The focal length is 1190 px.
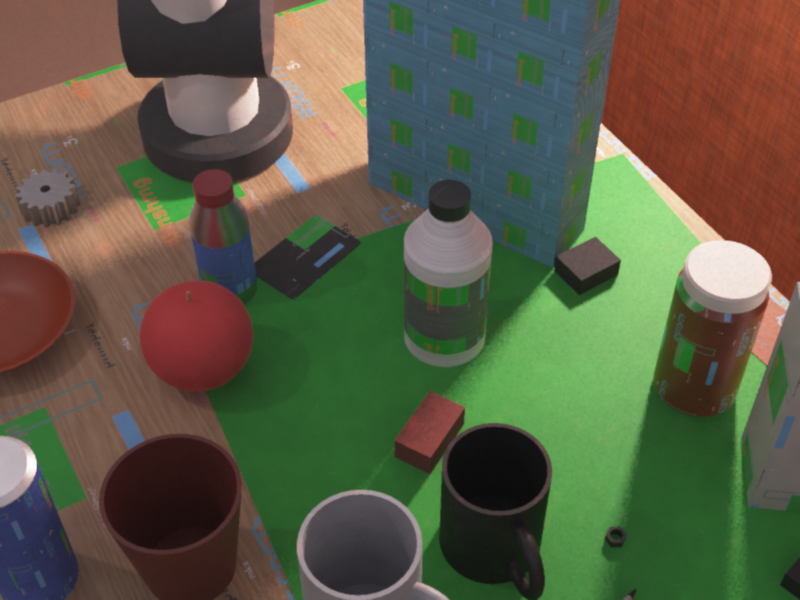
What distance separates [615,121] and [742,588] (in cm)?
83.0

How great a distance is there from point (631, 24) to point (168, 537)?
875 mm

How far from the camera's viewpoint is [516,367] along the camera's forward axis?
929 millimetres

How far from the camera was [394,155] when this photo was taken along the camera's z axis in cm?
102.4

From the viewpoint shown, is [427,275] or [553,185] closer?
[427,275]

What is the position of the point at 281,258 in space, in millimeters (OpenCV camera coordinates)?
(-100, -35, 1008)

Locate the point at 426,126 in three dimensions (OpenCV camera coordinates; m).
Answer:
(0.022, -0.142, 0.977)

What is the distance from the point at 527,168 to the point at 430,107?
0.094 m

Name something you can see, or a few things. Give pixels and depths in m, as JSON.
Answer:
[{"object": "cup", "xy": [175, 513], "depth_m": 0.819}]

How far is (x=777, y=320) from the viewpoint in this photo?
3.147ft

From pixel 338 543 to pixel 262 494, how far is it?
0.381 ft

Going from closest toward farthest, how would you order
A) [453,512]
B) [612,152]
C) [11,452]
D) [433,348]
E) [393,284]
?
[11,452] → [453,512] → [433,348] → [393,284] → [612,152]

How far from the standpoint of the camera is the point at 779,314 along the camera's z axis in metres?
0.964

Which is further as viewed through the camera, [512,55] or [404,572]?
[512,55]

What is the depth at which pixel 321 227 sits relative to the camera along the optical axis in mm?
1032

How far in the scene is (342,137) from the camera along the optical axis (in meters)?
1.114

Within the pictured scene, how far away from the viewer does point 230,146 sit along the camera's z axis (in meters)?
1.053

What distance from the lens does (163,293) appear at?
2.911ft
